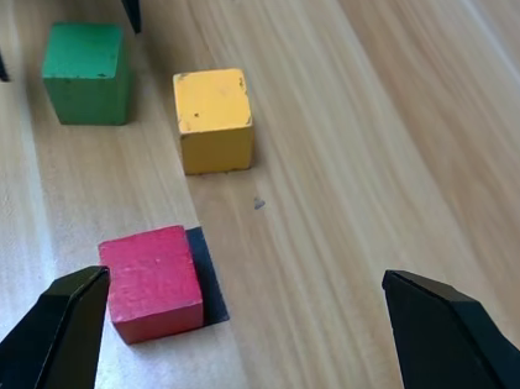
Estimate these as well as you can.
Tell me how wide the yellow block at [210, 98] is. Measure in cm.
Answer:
3.8
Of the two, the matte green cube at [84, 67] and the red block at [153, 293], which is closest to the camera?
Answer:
red block
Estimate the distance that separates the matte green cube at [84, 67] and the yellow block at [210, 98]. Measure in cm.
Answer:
7.3
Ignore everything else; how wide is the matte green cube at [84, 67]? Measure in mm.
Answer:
53
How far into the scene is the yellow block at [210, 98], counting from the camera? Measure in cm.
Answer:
25.9
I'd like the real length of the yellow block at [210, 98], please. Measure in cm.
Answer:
5.5
